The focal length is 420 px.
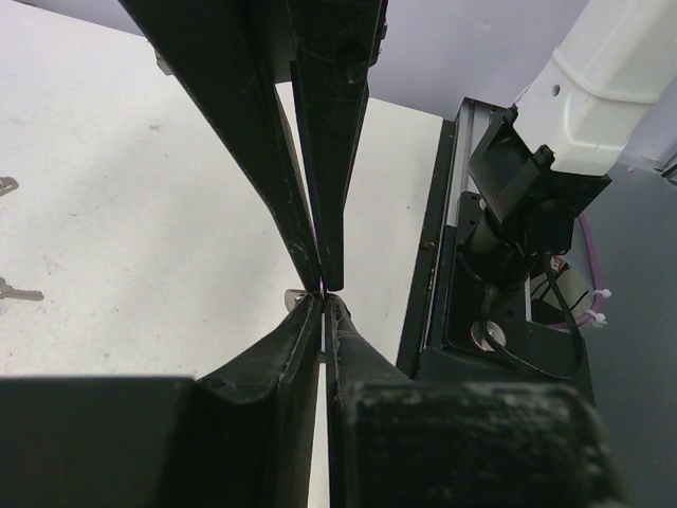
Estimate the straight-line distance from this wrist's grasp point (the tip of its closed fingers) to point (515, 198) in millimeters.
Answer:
195

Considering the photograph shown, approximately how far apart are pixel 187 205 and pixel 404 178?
0.768 feet

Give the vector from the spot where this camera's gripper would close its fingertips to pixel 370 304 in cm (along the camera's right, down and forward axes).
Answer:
(3.5, 2.2, 20.9)

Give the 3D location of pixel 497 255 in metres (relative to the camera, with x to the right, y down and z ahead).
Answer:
(0.136, -0.003, 0.349)

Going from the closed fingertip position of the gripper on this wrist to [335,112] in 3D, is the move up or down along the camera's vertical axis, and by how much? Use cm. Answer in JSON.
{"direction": "up", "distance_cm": 5.3}

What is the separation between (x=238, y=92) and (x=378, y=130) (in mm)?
446

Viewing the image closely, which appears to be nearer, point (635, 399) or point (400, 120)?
point (635, 399)

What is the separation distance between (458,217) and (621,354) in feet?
0.622

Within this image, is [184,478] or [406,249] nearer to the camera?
[184,478]

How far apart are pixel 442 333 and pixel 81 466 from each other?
1.104ft

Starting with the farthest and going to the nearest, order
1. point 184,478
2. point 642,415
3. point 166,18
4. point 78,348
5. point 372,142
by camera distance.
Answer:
point 372,142 > point 642,415 > point 78,348 > point 166,18 > point 184,478

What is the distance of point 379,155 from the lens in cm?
48.9

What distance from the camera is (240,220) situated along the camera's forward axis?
397 mm

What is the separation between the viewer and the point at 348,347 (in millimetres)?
96

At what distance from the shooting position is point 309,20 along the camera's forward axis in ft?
0.282

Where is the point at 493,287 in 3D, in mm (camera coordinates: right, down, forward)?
(140, 25, 370)

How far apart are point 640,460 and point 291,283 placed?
298mm

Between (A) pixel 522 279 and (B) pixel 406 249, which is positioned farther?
(B) pixel 406 249

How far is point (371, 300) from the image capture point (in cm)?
36.1

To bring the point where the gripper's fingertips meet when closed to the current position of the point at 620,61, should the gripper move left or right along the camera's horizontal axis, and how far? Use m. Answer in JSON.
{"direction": "right", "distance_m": 0.157}

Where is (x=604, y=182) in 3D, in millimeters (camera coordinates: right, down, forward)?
(180, -51, 276)

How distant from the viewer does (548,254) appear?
0.319m

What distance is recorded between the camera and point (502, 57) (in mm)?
539

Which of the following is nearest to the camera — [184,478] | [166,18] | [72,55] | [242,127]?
[184,478]

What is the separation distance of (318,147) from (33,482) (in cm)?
9.3

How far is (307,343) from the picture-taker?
10.9 centimetres

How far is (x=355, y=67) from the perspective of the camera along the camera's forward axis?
96mm
